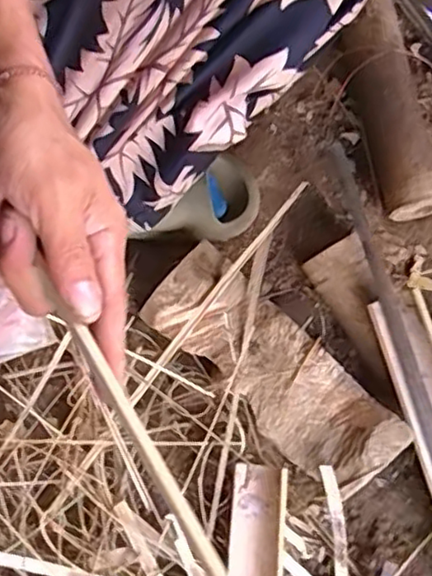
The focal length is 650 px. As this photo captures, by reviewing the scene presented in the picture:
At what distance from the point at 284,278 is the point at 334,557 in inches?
11.84

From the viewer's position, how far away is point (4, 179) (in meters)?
0.296

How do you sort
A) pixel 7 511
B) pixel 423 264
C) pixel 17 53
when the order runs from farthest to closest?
pixel 423 264 → pixel 7 511 → pixel 17 53

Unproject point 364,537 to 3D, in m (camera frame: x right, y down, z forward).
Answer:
(0.159, 0.267, 0.705)

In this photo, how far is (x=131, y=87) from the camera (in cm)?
41.5

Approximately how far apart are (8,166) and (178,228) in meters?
0.424

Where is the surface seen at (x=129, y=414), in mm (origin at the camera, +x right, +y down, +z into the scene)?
(-40, 58, 299)

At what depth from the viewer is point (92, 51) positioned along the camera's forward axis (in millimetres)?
412

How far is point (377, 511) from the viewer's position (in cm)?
71.1

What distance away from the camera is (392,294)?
26.48 inches

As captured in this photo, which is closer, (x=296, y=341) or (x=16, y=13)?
(x=16, y=13)

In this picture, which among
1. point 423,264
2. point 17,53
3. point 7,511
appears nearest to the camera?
point 17,53

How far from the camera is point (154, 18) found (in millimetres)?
399

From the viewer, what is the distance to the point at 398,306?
0.671 metres

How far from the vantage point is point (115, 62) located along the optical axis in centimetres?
41.1

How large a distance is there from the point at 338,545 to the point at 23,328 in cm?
38.9

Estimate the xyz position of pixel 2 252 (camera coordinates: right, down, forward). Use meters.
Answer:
(-0.101, -0.017, 0.304)

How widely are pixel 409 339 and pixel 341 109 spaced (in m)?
0.293

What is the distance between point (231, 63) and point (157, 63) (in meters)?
0.046

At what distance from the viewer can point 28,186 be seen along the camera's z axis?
0.960 ft

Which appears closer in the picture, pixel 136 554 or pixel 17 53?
pixel 17 53

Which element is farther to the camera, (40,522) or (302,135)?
(302,135)

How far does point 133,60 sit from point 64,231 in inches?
6.45
